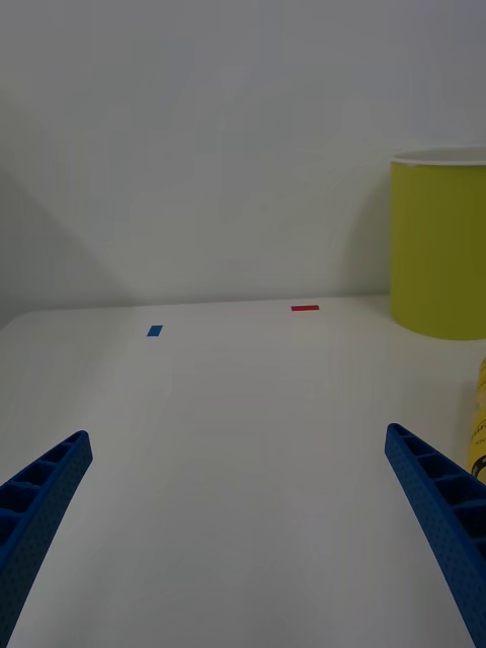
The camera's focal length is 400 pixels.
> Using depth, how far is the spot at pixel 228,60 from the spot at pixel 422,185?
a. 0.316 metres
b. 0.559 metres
a
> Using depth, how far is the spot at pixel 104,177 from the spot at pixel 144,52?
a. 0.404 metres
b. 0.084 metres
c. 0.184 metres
c
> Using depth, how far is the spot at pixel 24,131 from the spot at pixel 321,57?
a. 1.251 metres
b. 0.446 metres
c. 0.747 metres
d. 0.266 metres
b
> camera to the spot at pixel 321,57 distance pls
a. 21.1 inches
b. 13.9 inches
a
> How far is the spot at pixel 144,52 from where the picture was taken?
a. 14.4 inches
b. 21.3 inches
b
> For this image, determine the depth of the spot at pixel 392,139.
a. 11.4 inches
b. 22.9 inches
b
